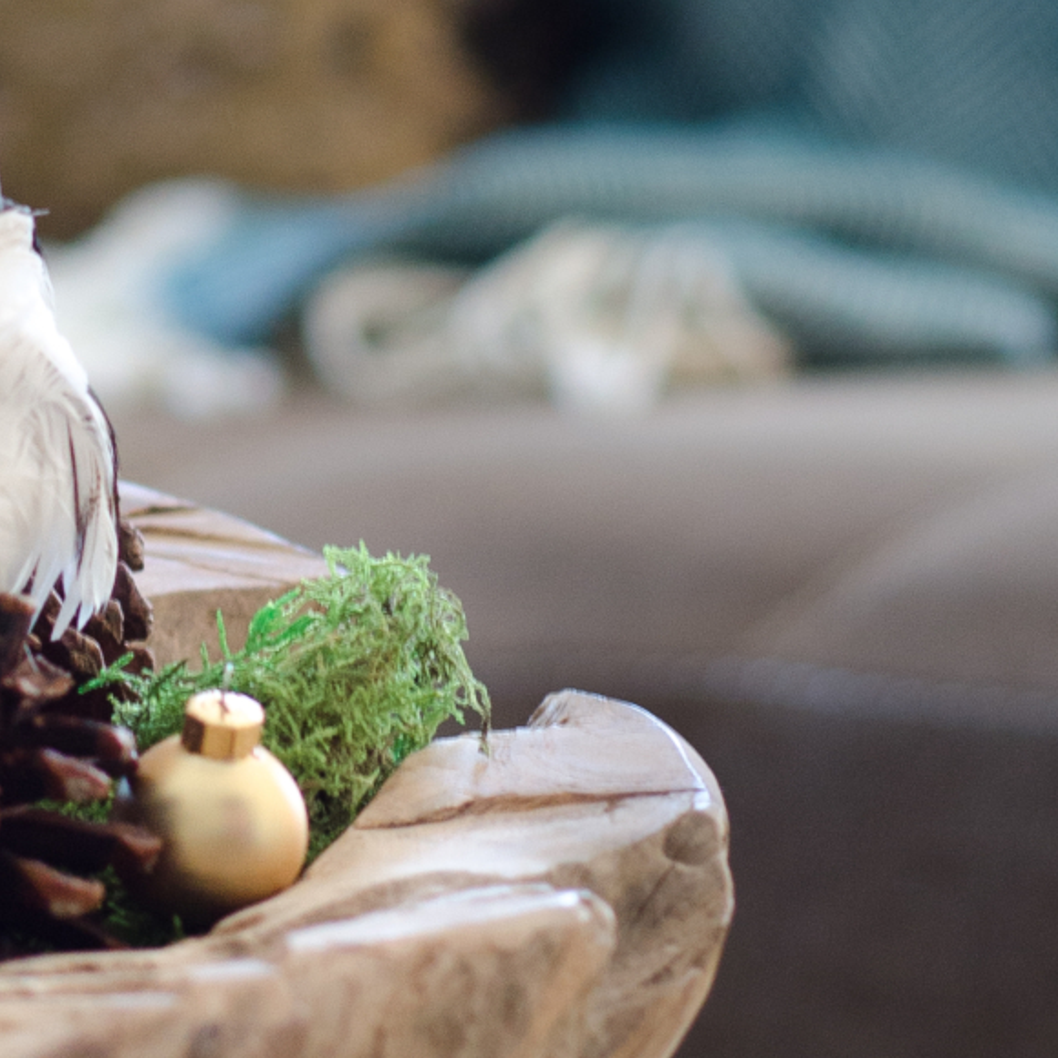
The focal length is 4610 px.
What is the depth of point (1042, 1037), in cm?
113.8
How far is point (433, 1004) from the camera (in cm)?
59.5
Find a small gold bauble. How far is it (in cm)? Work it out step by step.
Location: (221, 810)
Opposite edges: (214, 692), (227, 914)
Span in the image = sqrt((227 - 214)^2 + (914 - 692)^2) = 222 px
True span: about 3.2 cm
Depth = focal length * true span / span in the image = 4610 * 3.2 / 222 = 66.5 cm
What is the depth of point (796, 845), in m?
1.17
